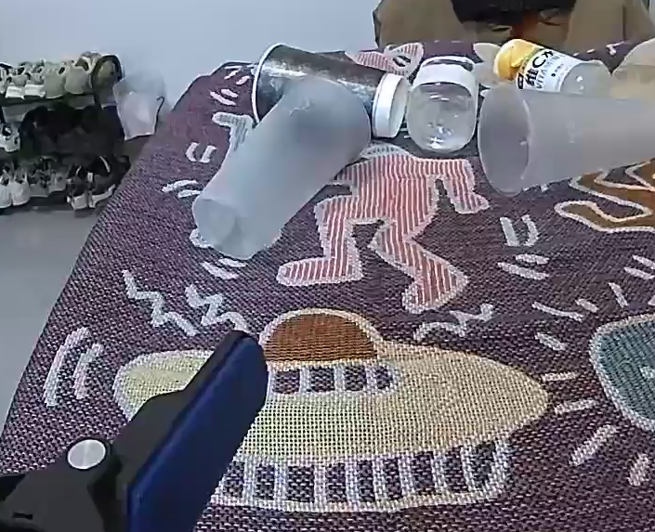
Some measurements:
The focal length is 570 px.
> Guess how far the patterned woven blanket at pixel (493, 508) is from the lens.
Close to 0.233 m.
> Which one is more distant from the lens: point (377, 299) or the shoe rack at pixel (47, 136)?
The shoe rack at pixel (47, 136).
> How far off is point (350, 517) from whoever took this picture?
Approximately 0.242 m.
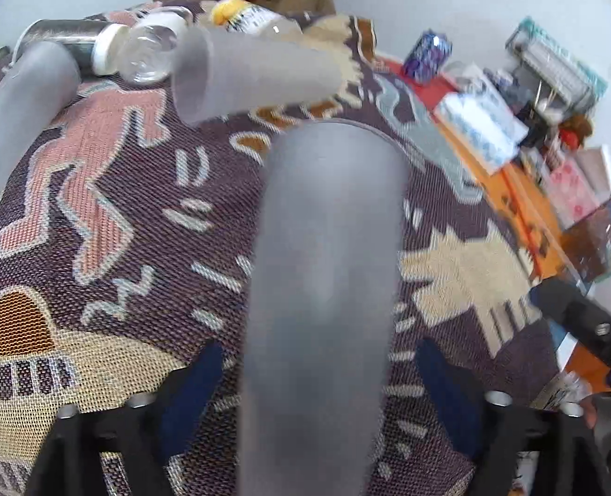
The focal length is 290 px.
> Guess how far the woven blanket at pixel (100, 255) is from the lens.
Close to 0.143 m.
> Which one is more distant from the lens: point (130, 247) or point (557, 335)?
Point (557, 335).
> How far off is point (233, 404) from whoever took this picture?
Approximately 0.133 m.
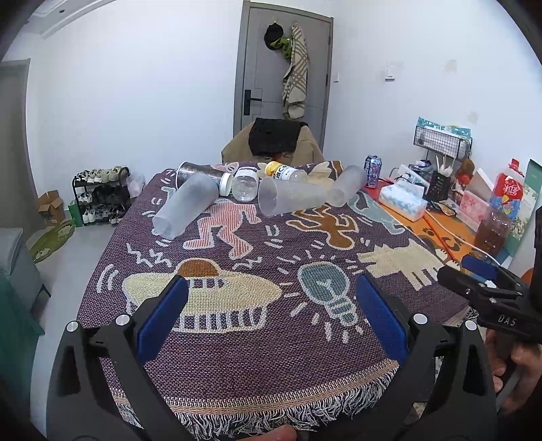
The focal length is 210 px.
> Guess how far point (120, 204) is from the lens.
Close to 1.590 m.
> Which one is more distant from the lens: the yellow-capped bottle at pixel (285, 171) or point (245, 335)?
The yellow-capped bottle at pixel (285, 171).
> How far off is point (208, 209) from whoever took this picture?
Approximately 0.466 m.
